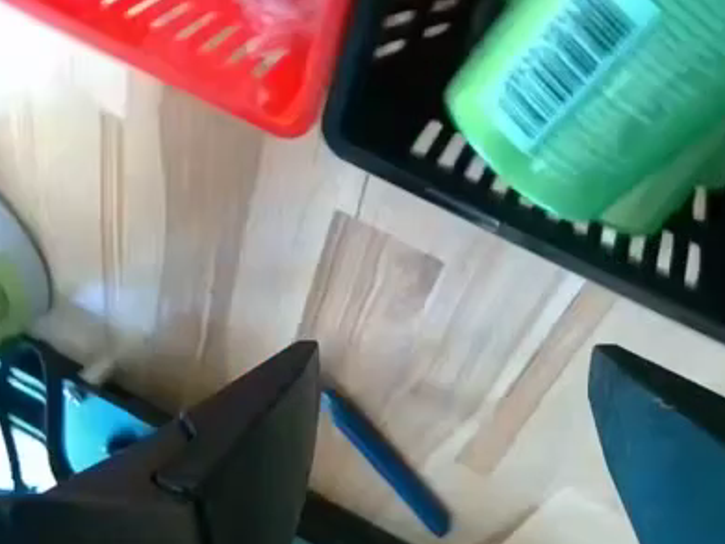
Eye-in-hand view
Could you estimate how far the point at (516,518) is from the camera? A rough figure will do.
12 in
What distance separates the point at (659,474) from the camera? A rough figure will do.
3 in
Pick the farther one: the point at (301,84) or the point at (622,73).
The point at (301,84)
